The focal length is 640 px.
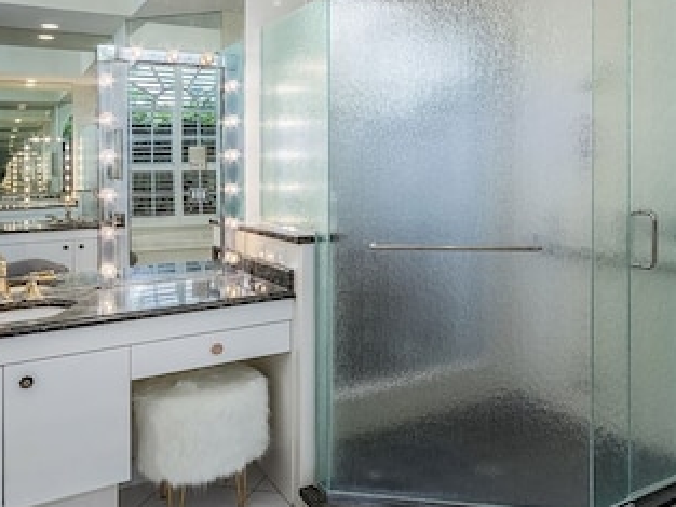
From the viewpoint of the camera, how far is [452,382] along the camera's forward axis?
7.98 feet

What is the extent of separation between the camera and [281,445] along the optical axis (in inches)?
106

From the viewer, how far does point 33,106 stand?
2.49 m

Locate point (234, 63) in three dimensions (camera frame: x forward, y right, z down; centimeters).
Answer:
(289, -46, -86)

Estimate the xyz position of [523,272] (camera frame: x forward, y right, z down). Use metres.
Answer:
(2.31, 0.68, 0.07)

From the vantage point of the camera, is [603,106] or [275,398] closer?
[603,106]

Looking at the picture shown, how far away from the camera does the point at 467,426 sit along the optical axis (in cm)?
242

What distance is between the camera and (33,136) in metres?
2.50

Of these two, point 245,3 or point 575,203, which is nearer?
point 575,203

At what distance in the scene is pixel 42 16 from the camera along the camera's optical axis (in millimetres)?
2472

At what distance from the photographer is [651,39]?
2238mm

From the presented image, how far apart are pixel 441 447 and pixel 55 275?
64.2 inches

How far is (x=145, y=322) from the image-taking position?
2.32 metres

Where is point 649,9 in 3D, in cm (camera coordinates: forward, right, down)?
(221, 116, -91)

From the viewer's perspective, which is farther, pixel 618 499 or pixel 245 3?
pixel 245 3

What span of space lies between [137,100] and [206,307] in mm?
949

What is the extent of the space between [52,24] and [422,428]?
2.05m

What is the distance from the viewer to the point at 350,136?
243 cm

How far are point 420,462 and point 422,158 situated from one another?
1.12 metres

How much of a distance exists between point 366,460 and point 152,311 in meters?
0.95

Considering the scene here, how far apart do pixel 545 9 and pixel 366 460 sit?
1.77 metres
